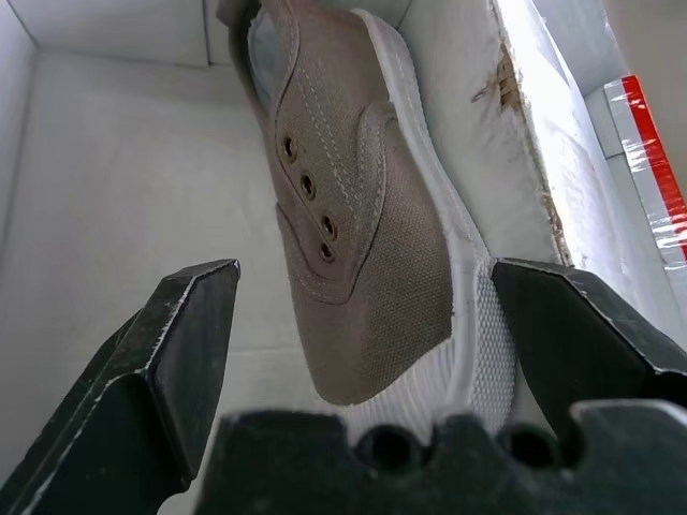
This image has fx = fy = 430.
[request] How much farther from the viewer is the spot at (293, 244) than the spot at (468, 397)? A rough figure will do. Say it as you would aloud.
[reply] three centimetres
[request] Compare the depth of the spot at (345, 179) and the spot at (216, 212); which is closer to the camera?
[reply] the spot at (345, 179)
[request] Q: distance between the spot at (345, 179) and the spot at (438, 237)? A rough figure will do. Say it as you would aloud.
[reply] three centimetres
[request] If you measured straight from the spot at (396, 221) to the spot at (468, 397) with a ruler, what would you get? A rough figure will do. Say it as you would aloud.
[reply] four centimetres
